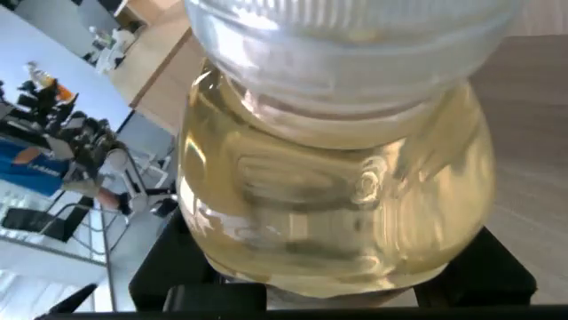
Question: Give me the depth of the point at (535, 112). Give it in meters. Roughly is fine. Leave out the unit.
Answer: 0.42

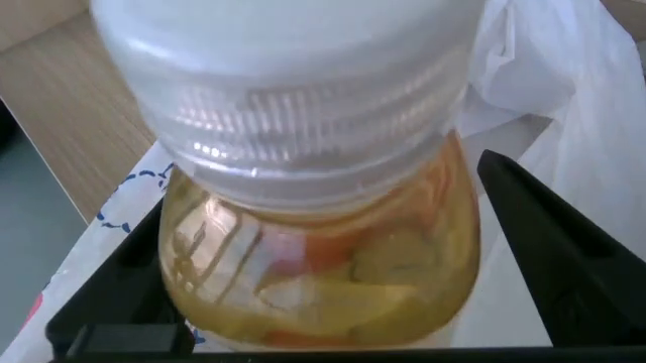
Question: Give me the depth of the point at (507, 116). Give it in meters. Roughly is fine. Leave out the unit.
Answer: 0.26

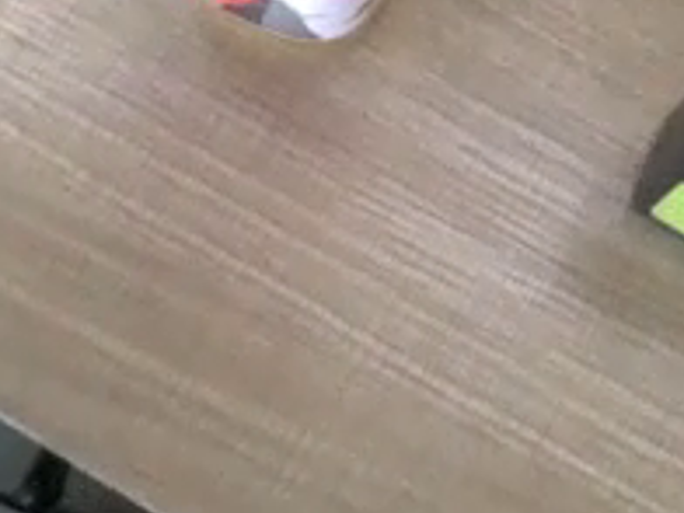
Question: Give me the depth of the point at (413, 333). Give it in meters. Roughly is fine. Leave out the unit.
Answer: 0.31

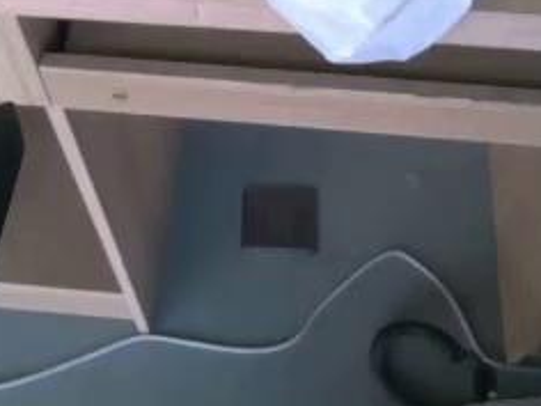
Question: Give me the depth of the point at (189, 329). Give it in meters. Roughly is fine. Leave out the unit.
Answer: 1.09

